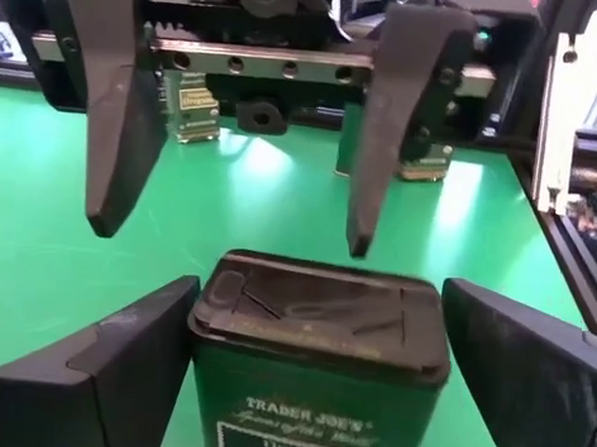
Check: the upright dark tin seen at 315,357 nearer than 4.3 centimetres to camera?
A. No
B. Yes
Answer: A
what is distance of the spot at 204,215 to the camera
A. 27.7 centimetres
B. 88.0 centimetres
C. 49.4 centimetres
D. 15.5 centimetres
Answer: A
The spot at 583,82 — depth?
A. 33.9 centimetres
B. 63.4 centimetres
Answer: A
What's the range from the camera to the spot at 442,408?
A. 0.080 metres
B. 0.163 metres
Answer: B
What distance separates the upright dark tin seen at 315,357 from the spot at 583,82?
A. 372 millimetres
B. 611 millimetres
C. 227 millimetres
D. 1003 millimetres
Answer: A
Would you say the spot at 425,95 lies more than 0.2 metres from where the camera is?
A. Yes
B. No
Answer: B
